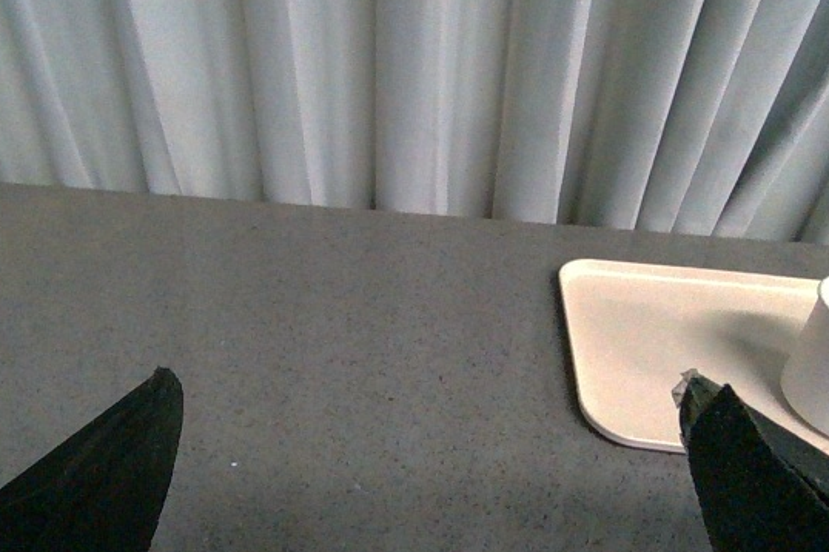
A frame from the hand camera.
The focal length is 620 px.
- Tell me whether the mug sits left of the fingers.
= No.
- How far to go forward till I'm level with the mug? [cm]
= 21.8
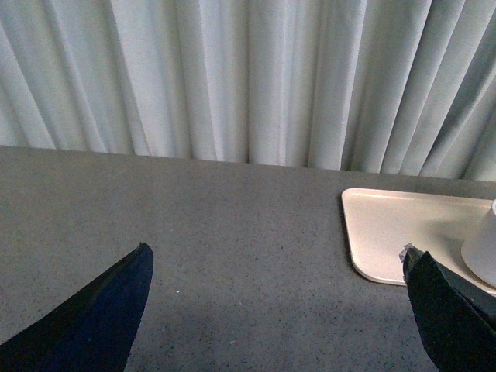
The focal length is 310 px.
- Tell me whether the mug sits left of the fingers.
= No.
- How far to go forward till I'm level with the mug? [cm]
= 21.6
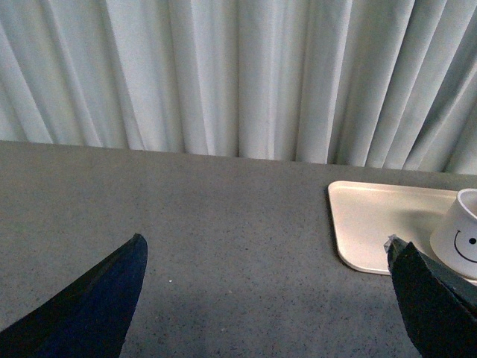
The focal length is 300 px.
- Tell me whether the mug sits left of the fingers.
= No.
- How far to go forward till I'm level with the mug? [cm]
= 21.7
